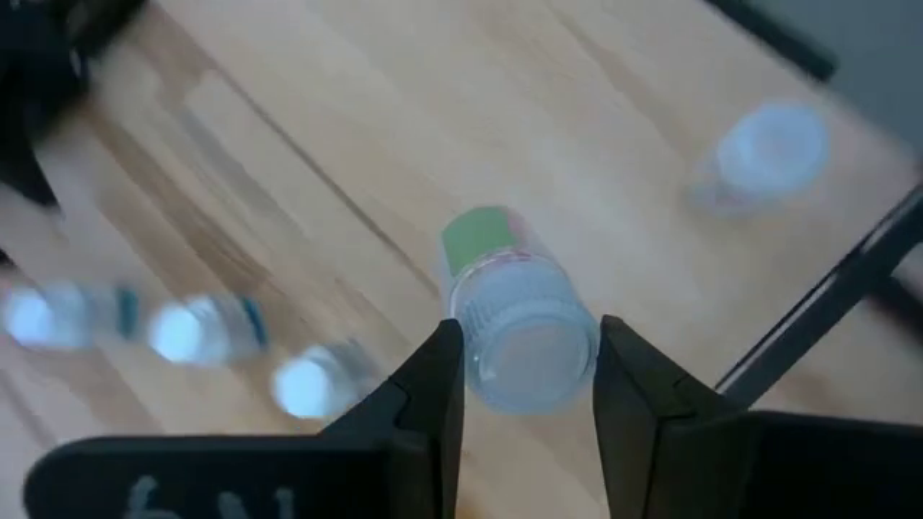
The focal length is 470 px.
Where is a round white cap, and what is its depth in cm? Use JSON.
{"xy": [178, 333], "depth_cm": 33.3}
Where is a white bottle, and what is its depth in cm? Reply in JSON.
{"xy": [206, 330], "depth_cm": 33.7}
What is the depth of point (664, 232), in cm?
22.6
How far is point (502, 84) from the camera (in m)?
0.247
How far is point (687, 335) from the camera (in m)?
0.220
